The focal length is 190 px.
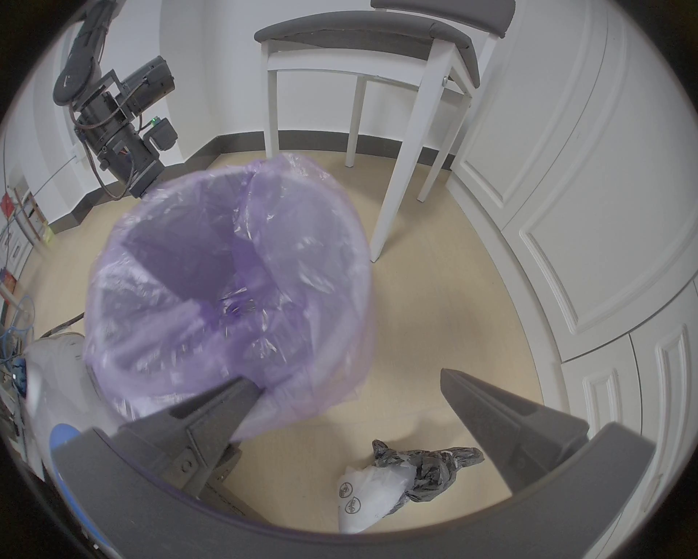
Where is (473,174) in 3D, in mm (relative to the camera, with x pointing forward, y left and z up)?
(558, -458, 387)

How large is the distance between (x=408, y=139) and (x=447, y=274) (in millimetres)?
345

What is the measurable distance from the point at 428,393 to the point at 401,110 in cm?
99.2

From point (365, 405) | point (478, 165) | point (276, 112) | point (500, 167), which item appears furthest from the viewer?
point (478, 165)

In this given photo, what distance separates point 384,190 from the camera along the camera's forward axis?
2.060 feet

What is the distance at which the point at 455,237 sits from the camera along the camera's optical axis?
0.54 m

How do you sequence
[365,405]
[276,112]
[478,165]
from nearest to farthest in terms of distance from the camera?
[365,405]
[276,112]
[478,165]

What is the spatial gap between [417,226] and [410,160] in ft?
1.06

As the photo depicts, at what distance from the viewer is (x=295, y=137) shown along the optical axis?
2.280ft

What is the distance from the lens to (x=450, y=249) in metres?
0.51

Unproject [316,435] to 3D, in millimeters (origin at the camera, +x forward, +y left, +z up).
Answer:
(239, 50, -241)

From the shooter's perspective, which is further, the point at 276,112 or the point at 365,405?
the point at 276,112

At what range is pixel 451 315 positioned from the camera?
393mm

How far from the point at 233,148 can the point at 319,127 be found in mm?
412

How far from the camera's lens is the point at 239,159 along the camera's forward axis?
67.8 cm

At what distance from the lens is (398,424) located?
264 millimetres

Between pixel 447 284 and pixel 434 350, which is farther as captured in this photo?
pixel 447 284

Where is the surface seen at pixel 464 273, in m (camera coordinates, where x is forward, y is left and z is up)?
(0.466, -0.318, 0.019)

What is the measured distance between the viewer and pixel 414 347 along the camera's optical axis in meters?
0.34

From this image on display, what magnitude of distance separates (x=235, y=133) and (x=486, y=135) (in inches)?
39.65

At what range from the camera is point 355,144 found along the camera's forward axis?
62.0 cm

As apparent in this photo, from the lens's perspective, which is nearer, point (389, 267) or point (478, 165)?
point (389, 267)

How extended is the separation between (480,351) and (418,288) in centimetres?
20.4
